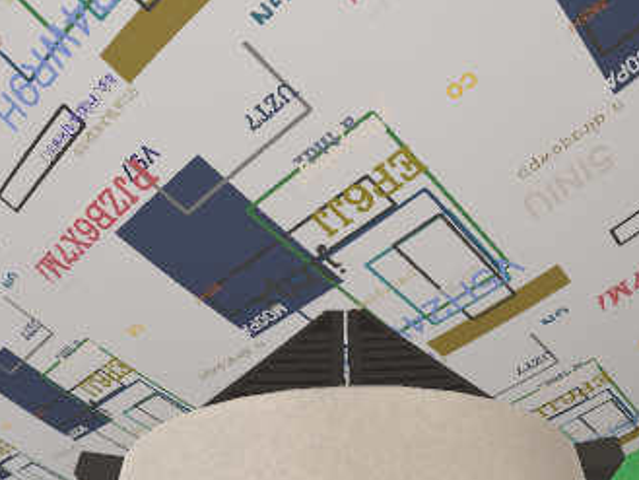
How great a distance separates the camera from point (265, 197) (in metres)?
0.192

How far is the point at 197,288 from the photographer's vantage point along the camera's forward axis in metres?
0.221

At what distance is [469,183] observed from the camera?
18.5 cm

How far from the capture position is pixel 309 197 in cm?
19.1

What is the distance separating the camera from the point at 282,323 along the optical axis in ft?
0.761

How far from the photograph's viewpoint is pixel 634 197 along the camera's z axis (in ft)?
0.611

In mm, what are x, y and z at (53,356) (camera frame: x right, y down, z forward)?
(-141, 65, 260)

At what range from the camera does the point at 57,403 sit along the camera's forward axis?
11.39 inches

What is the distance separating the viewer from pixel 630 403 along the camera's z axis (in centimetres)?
27.6

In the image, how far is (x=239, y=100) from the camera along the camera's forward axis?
169mm
